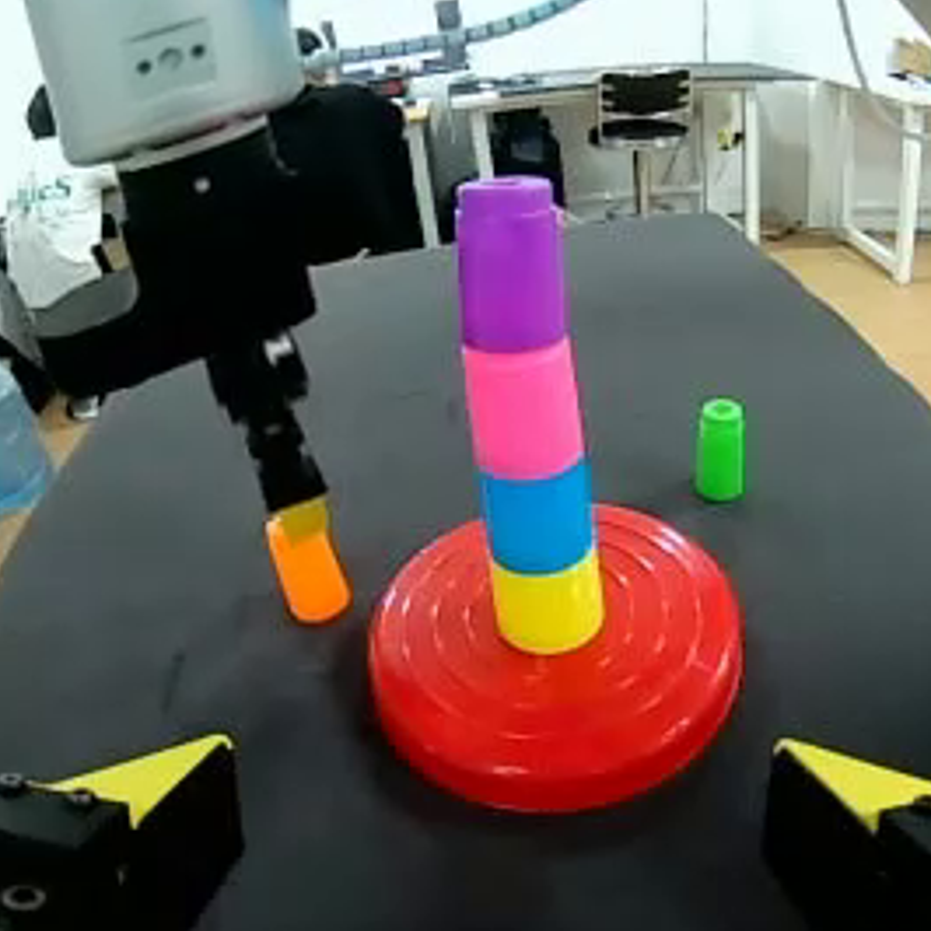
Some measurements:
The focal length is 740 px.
1. Am I right that the purple cylinder @ (509, 218) is wider than 16 millimetres?
yes
2. Judging by the image, how wide do you think the pink cylinder @ (523, 411) is? A rough figure will do. Say it as you would aloud.
thirty-six millimetres
3. wondering how long the purple cylinder @ (509, 218) is
A rough figure will do. Say it as you would aloud.
fifty-five millimetres
